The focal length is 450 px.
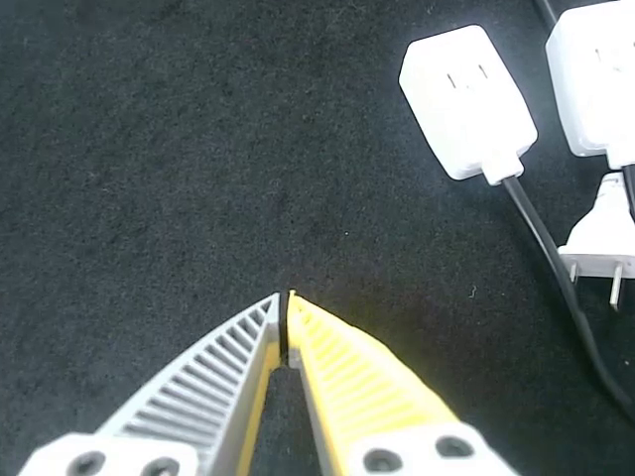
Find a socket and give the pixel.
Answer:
[466,99]

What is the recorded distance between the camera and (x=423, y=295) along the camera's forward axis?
0.155 meters

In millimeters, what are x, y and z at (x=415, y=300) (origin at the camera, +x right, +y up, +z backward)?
(37, -24, -154)

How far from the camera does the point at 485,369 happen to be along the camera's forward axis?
14.8cm

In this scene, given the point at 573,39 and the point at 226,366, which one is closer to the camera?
the point at 226,366

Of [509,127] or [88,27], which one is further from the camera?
[88,27]

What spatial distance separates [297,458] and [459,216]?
3.85 inches

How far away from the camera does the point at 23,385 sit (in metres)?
0.149

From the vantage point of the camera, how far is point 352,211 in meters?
0.163

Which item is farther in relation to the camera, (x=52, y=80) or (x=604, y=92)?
(x=52, y=80)

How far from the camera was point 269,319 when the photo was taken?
0.116 meters

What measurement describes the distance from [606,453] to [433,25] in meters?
0.164

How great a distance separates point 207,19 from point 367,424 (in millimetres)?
166

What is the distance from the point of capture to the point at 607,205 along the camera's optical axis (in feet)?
0.501

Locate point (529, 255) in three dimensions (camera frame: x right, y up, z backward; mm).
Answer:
(77, -8, -158)

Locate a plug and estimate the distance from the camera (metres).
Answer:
(605, 239), 0.146 metres

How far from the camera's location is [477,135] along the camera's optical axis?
0.150 metres

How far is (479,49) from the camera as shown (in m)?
0.156

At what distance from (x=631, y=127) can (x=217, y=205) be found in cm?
14.5
